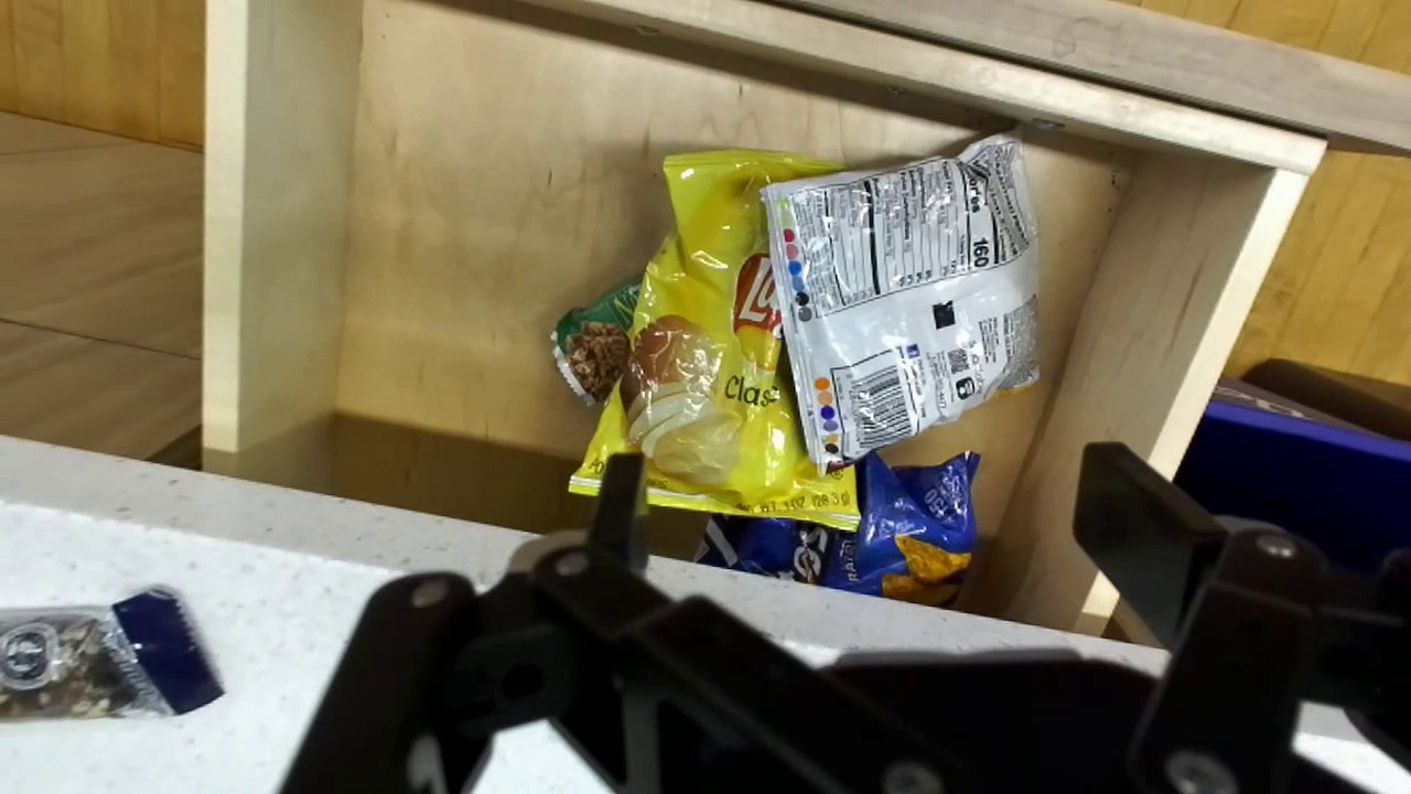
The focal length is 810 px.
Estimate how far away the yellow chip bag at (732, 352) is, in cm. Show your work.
Real span ≈ 15.3 cm
Edges: (713, 512), (757, 152)
Apparent span = √((757 − 713)² + (512 − 152)²) = 363 px
Depth = focal length × real span / apparent span = 810 × 15.3 / 363 = 34.1 cm
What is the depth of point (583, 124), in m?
0.360
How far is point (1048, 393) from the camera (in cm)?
39.3
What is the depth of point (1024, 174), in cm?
36.7
